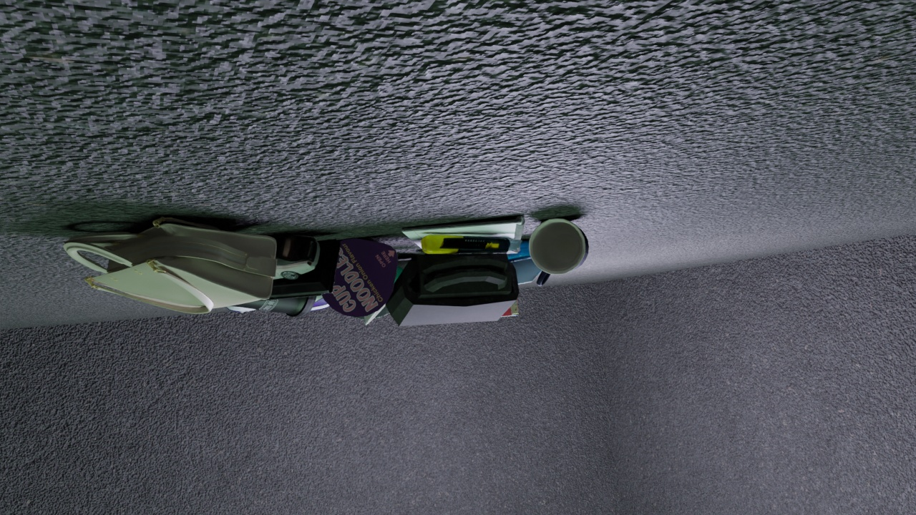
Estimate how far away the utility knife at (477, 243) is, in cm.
102.1
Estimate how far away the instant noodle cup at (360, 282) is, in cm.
106.7
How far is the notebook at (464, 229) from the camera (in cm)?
106.3
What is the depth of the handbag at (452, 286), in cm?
107.7
